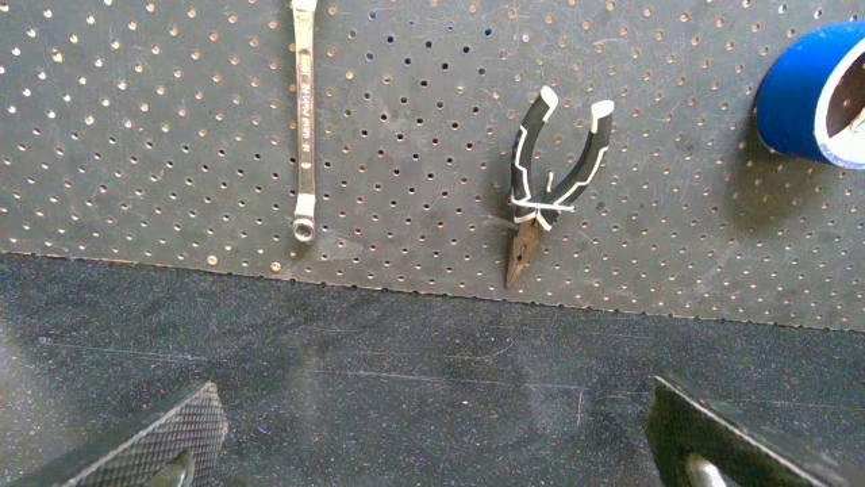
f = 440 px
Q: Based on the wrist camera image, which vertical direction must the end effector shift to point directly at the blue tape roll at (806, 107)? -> Go up.
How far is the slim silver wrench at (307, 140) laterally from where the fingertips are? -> 9.9 cm left.
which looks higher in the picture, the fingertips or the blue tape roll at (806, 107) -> In the picture, the blue tape roll at (806, 107) appears higher than the fingertips.
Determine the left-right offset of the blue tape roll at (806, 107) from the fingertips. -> I'd say 23.2 cm right.
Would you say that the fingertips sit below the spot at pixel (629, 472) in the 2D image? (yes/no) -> No.
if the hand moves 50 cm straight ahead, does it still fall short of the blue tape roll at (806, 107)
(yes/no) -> No
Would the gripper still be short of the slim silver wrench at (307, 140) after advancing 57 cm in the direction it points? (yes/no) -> No
